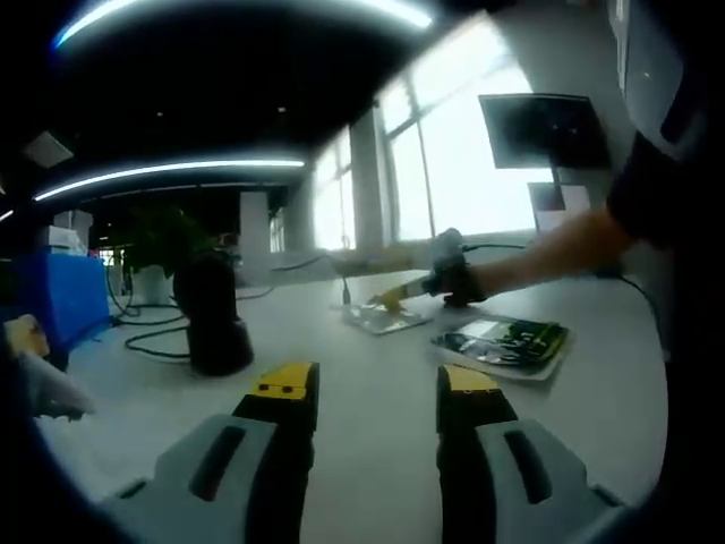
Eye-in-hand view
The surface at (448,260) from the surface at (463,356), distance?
Just about 20.8 centimetres.

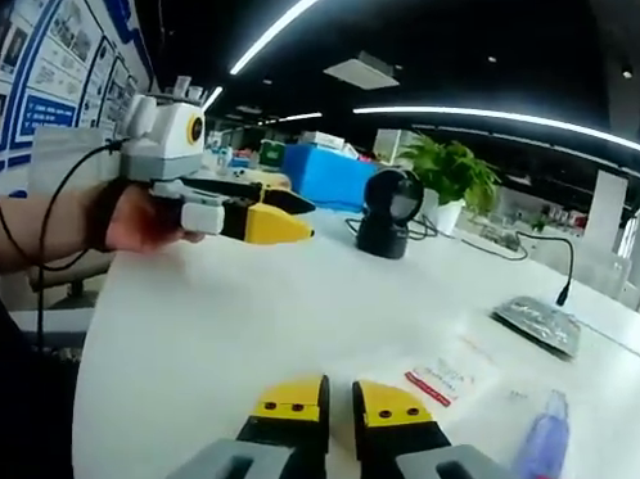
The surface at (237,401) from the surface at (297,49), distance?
Just about 457.5 centimetres.

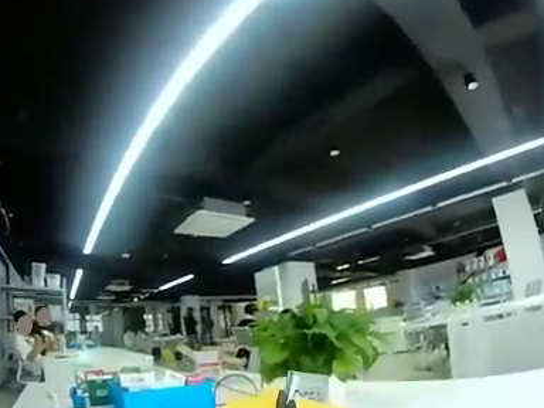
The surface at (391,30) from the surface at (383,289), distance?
Just about 400.3 centimetres.

